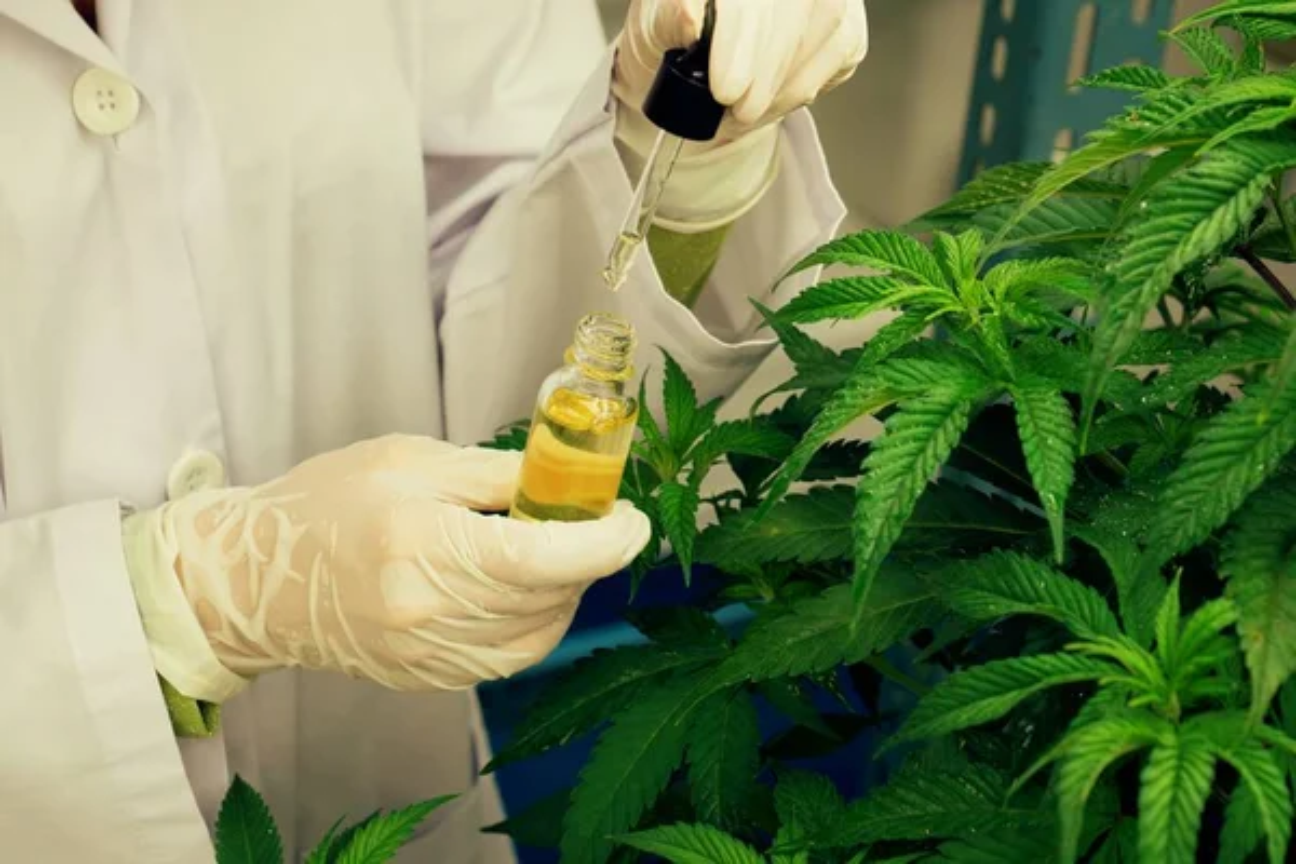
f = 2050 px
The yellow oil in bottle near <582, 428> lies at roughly 69.8 centimeters from the camera.
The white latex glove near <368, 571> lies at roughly 76.9 centimeters from the camera.
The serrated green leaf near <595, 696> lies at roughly 73.0 centimeters from the camera.
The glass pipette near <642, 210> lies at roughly 82.3 centimeters from the camera.
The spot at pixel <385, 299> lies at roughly 91.4 centimeters from the camera.
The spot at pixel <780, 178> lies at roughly 92.2 centimeters from the camera.
